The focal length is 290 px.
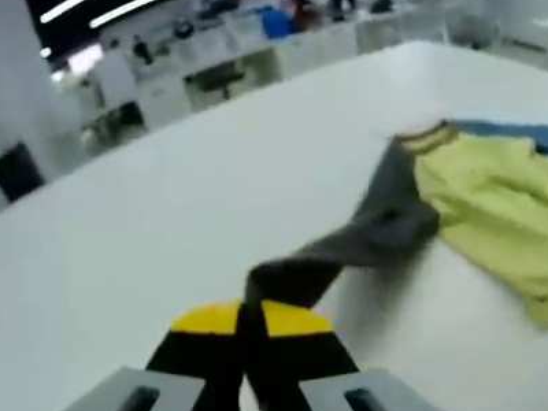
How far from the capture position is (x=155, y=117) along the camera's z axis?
2044mm

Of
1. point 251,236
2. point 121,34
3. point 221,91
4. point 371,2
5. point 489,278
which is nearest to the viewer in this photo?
point 489,278

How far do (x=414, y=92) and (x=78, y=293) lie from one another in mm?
818

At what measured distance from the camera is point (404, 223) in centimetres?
27.5

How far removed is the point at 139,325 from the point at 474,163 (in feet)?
1.655

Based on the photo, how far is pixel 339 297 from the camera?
28.5cm

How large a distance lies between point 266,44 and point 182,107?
841 mm

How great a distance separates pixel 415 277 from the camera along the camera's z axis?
275 mm

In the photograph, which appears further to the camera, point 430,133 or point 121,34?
point 121,34

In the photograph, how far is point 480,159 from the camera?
352 mm

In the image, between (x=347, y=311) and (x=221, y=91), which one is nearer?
(x=347, y=311)

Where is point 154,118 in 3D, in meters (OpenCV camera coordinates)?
(-0.921, -0.664, 2.043)

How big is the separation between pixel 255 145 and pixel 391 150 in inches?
11.37

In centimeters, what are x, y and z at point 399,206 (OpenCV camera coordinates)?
(14.5, 0.3, 31.6)

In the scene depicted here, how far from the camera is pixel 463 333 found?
0.683 ft

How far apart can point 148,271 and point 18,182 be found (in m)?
2.242

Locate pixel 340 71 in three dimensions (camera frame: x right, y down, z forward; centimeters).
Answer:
(23.2, -44.3, 89.4)

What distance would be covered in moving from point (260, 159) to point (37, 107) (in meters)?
2.722

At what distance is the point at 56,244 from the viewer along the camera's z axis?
50.2cm

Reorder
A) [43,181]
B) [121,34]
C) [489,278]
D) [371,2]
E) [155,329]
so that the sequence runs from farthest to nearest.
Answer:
[121,34] → [371,2] → [43,181] → [155,329] → [489,278]

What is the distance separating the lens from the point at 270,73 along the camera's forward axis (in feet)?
7.973

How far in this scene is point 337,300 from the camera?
0.284 meters

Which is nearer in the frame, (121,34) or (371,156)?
(371,156)
